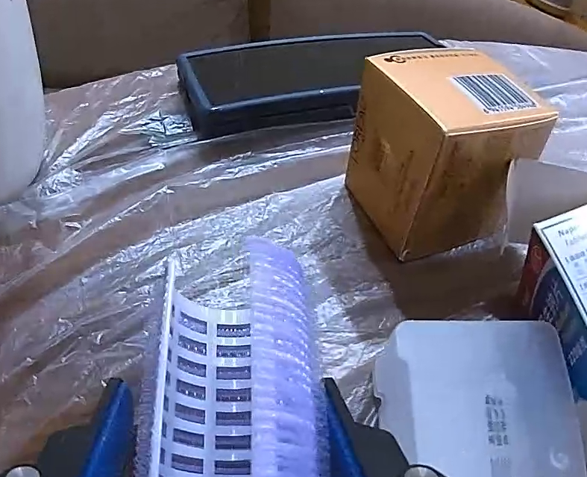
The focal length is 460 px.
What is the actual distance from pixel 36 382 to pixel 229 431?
0.071 meters

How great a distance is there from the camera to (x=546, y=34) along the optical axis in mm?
869

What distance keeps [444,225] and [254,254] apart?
7.2 cm

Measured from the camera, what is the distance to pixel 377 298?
15.0cm

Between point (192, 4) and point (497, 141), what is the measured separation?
0.998 meters

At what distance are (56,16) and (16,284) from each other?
3.727 feet

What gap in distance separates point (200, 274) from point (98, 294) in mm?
35

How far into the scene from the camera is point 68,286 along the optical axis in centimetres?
14.2

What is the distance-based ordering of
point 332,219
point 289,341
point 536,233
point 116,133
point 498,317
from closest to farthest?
point 289,341 < point 536,233 < point 498,317 < point 332,219 < point 116,133

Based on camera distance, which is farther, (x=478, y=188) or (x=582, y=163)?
(x=582, y=163)

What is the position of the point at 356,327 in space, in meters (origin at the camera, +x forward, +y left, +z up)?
(0.142, -0.020, -0.027)

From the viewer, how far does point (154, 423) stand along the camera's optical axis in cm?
8.7

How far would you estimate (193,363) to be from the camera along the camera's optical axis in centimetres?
10.1

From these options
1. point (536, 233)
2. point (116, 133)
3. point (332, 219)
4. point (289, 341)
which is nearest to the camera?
point (289, 341)

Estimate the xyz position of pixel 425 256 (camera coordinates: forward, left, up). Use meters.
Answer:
(0.163, -0.048, -0.006)

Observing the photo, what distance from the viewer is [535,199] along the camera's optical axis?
141 millimetres

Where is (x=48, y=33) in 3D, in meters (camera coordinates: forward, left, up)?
(1.001, 0.616, 0.560)

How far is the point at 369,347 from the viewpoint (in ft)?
0.452

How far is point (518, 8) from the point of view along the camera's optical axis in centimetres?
87.3

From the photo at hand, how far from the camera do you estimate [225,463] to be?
3.27 inches

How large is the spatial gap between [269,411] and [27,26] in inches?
6.28

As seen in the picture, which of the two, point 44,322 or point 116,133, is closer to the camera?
point 44,322

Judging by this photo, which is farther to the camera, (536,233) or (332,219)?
(332,219)
